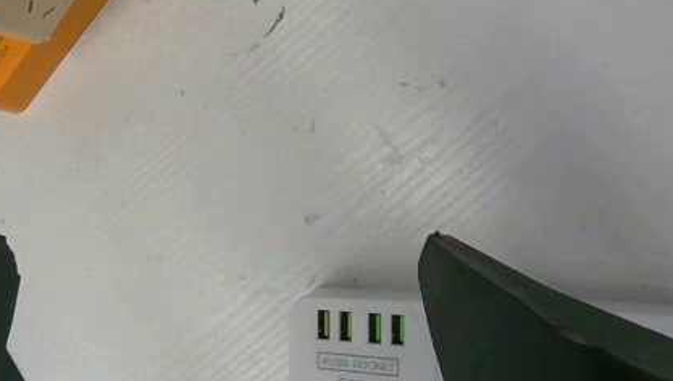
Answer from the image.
The white strip near <380, 355> is at a depth of thirty centimetres.
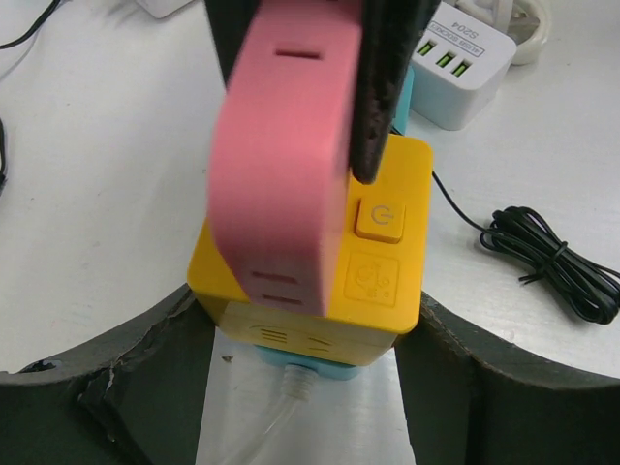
The table near <86, 214> is at a depth of twenty-one centimetres.
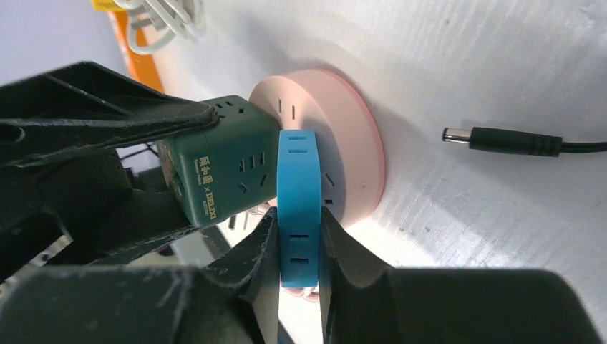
The dark green cube plug near <215, 172> is at a depth of sixteen centimetres.
